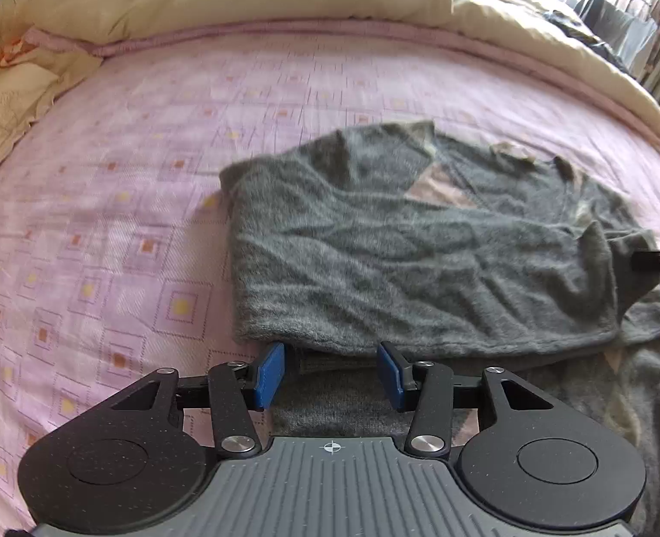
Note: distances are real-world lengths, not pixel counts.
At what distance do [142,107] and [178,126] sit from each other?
85mm

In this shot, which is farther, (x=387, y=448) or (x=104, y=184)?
(x=104, y=184)

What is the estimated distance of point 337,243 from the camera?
19.6 centimetres

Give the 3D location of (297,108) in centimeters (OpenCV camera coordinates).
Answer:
(-3.3, -16.1, 29.7)

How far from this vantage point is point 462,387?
0.299 ft

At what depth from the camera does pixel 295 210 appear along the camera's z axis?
0.208 metres

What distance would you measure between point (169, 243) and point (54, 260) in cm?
11.6

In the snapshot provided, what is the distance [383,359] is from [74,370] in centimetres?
19.6

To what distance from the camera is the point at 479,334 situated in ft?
0.568

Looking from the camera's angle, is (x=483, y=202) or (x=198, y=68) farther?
(x=198, y=68)

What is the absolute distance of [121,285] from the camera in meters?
0.189

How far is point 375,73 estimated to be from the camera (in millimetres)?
355

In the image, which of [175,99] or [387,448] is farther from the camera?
[175,99]

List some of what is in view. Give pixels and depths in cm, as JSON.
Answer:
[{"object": "pink patterned bedsheet", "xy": [119, 182], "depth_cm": 23.5}, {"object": "cream quilt", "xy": [249, 9], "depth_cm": 39.0}, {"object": "small grey knitted sweater", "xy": [400, 246], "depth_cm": 20.0}]

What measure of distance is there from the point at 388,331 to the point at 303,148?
0.165m

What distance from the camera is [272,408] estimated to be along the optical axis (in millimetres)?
156

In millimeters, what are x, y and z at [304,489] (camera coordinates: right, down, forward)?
(-5, 40, 48)

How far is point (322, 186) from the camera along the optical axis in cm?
22.8
